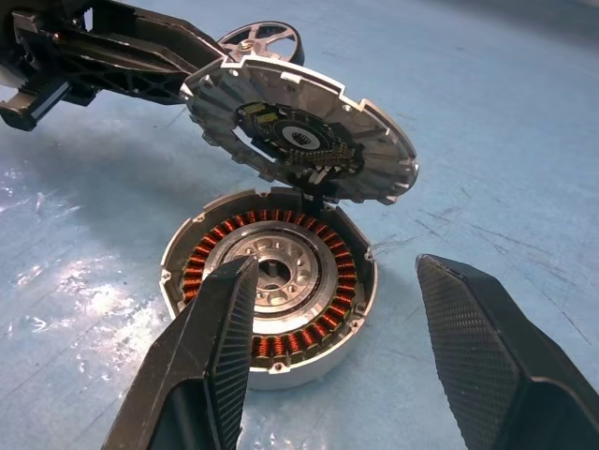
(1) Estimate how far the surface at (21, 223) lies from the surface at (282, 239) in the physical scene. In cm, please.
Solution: 15.4
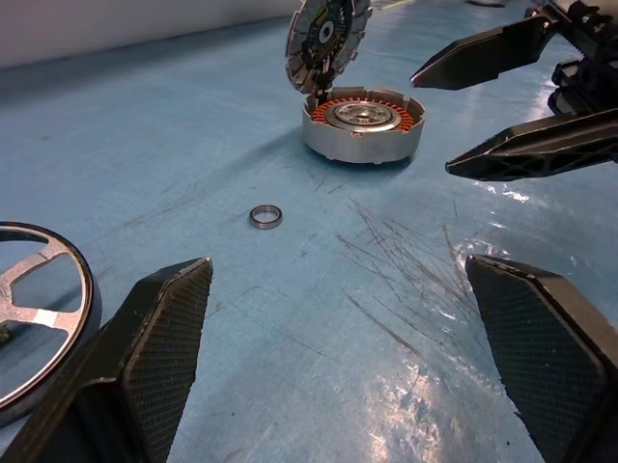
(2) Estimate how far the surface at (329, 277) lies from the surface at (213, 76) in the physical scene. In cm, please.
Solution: 33.9
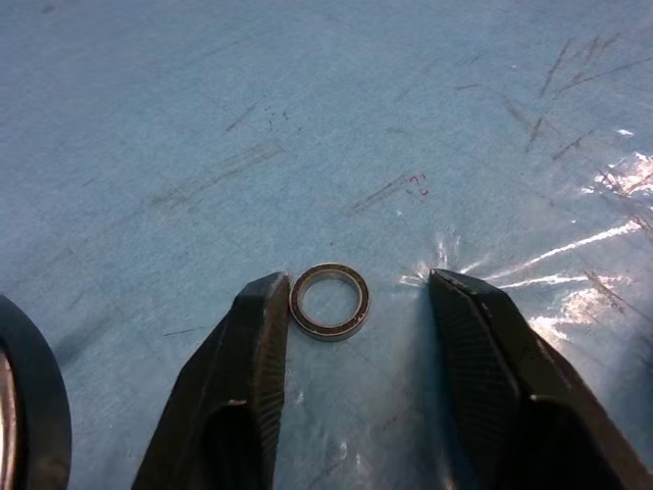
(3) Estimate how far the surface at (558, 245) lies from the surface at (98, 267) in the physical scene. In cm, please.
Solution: 12.9
